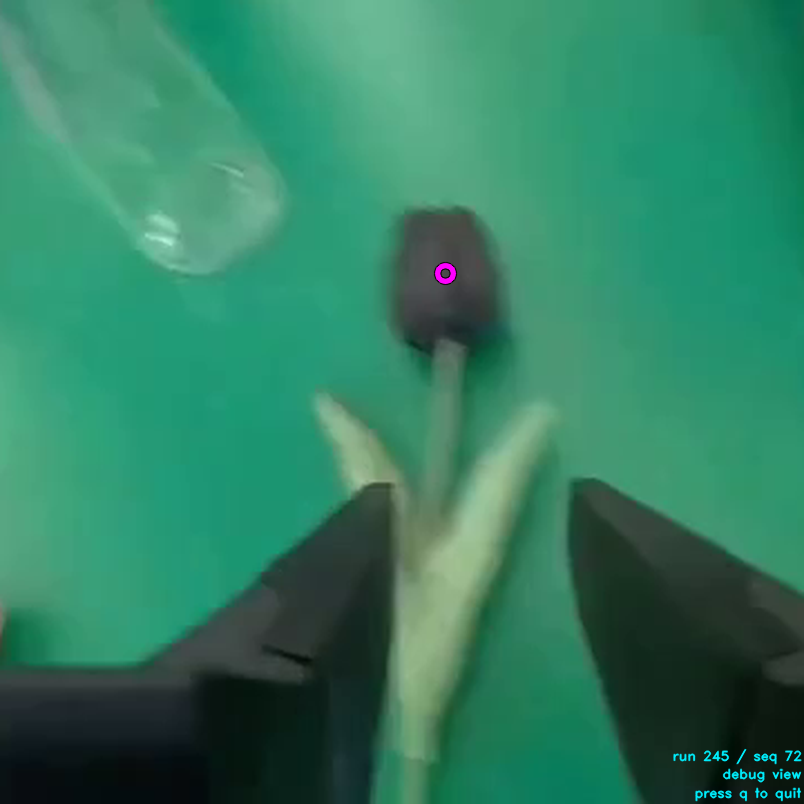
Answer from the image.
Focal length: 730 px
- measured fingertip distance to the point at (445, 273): 11.9cm
